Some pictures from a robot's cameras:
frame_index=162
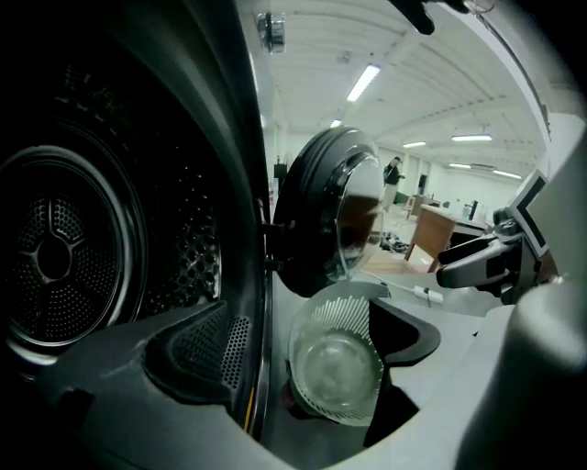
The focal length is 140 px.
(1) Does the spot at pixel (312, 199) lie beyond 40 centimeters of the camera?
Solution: nope
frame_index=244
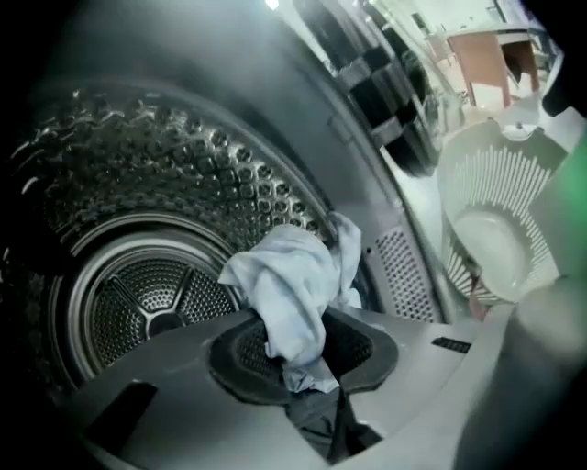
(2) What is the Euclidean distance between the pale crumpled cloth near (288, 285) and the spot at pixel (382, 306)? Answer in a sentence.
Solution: Measured point to point, the pale crumpled cloth near (288, 285) and the spot at pixel (382, 306) are 11.5 centimeters apart.
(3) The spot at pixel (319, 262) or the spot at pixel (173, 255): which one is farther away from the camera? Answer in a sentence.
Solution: Of the spot at pixel (319, 262) and the spot at pixel (173, 255), the one farther from the camera is the spot at pixel (173, 255).
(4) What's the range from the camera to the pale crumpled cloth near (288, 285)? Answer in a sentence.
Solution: Along the camera's viewing axis, the pale crumpled cloth near (288, 285) is 8.1 centimeters out.
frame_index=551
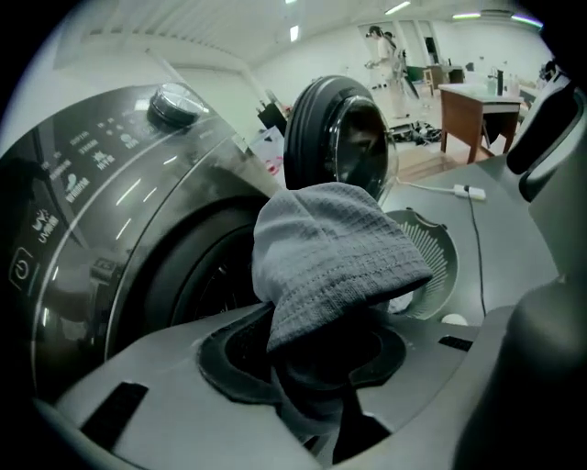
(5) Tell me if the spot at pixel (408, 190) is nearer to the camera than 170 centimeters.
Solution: yep
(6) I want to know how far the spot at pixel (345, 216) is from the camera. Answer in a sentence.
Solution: Relative to the camera, the spot at pixel (345, 216) sits at a depth of 10.5 centimeters.
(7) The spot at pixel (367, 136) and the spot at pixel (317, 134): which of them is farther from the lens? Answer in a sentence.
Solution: Measured from the camera, the farther of the spot at pixel (367, 136) and the spot at pixel (317, 134) is the spot at pixel (367, 136).
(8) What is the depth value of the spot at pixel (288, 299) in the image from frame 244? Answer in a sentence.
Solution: The camera sees the spot at pixel (288, 299) in the image from frame 244 at a depth of 7.8 centimeters.
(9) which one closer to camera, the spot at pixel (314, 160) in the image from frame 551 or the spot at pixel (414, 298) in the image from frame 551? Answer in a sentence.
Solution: Comparing the spot at pixel (314, 160) in the image from frame 551 with the spot at pixel (414, 298) in the image from frame 551, the nearer to the camera is the spot at pixel (314, 160) in the image from frame 551.
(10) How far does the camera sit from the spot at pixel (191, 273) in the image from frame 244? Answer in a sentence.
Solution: The camera is separated from the spot at pixel (191, 273) in the image from frame 244 by 32.3 centimeters.
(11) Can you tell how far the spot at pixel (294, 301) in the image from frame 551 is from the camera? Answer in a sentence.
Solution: In camera coordinates, the spot at pixel (294, 301) in the image from frame 551 has a depth of 8.2 centimeters.
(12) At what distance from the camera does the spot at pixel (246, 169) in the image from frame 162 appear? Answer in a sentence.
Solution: The spot at pixel (246, 169) in the image from frame 162 has a depth from the camera of 13.7 centimeters.
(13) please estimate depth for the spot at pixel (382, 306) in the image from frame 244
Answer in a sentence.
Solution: The distance from the camera to the spot at pixel (382, 306) in the image from frame 244 is 12.6 centimeters.
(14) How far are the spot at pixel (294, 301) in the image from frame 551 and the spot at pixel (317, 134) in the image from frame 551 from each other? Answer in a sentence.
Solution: The 3D distance between the spot at pixel (294, 301) in the image from frame 551 and the spot at pixel (317, 134) in the image from frame 551 comes to 25.8 centimeters.
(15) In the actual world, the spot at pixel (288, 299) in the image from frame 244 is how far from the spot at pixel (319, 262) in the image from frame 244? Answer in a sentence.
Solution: distance from the spot at pixel (288, 299) in the image from frame 244 to the spot at pixel (319, 262) in the image from frame 244 is roughly 3.5 centimeters
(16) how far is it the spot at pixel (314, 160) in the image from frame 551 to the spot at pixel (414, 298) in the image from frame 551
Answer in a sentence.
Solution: The 3D distance between the spot at pixel (314, 160) in the image from frame 551 and the spot at pixel (414, 298) in the image from frame 551 comes to 61.8 centimeters.
